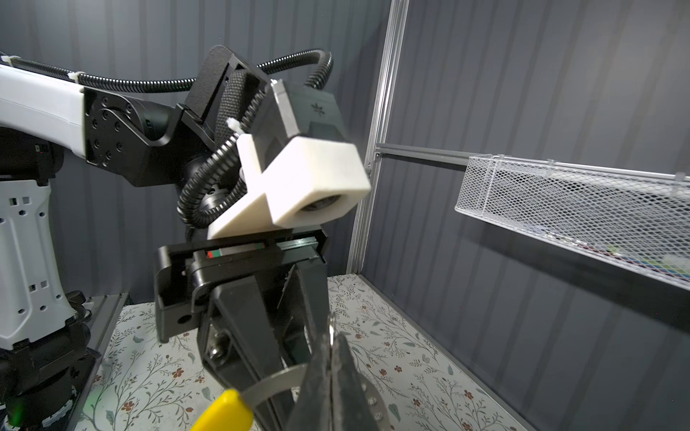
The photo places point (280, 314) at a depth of 6.2 inches.
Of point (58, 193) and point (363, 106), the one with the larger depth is point (363, 106).
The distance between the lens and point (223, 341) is 5.3 inches.
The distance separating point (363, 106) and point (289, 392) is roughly 34.1 inches.
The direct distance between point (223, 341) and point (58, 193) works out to 28.1 inches.
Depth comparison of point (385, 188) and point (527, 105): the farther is point (385, 188).
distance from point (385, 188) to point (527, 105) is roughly 17.8 inches
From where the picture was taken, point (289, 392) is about 4.3 inches away.
